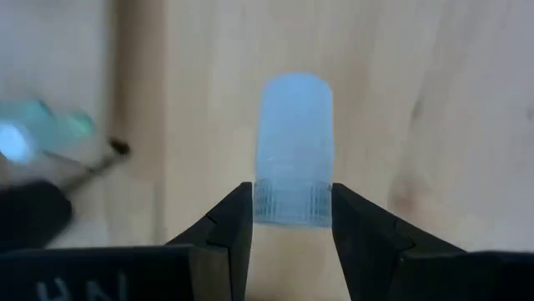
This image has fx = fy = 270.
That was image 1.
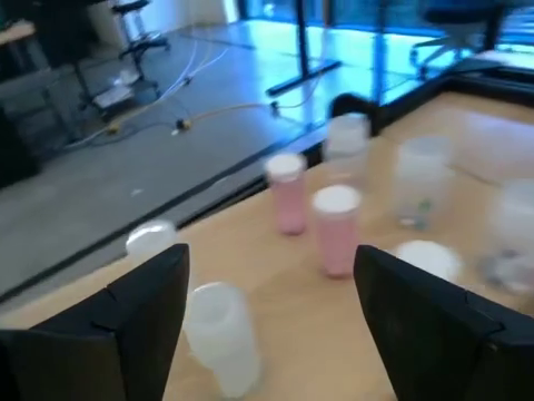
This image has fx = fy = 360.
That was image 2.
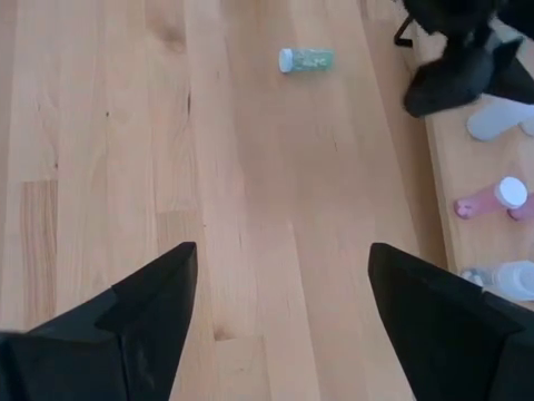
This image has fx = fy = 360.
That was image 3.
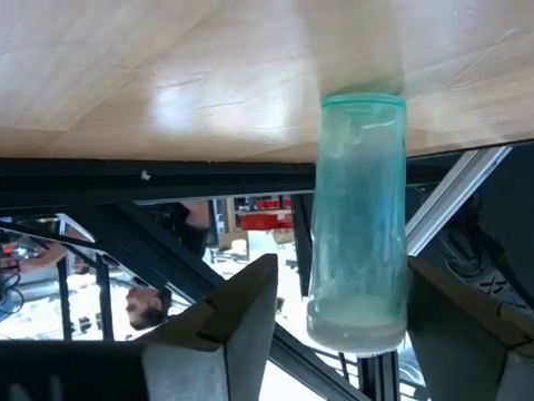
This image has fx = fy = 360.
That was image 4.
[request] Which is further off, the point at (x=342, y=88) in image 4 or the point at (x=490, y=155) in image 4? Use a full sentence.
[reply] Checking the point at (x=342, y=88) in image 4 against the point at (x=490, y=155) in image 4, the farther from the camera turns out to be the point at (x=490, y=155) in image 4.
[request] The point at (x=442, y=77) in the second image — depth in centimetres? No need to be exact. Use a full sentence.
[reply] The z-distance from the camera to the point at (x=442, y=77) in the second image is 55 centimeters.
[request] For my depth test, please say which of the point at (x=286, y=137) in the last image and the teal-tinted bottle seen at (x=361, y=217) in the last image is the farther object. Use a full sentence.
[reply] Comparing the point at (x=286, y=137) in the last image with the teal-tinted bottle seen at (x=361, y=217) in the last image, the object at greater depth is the point at (x=286, y=137) in the last image.
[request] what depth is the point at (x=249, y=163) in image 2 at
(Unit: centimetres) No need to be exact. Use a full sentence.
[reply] The camera sees the point at (x=249, y=163) in image 2 at a depth of 213 centimeters.
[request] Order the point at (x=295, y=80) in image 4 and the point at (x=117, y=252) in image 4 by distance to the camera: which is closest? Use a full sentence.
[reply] Between the point at (x=117, y=252) in image 4 and the point at (x=295, y=80) in image 4, the nearer to the camera turns out to be the point at (x=295, y=80) in image 4.
